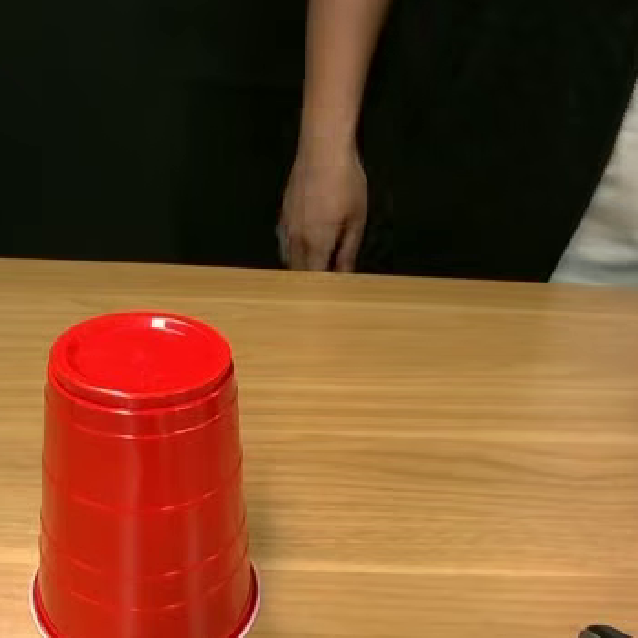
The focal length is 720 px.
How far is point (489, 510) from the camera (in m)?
0.358
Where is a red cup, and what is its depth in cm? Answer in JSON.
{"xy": [147, 584], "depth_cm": 24.8}
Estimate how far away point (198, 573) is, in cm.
25.5
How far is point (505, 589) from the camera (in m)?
0.313
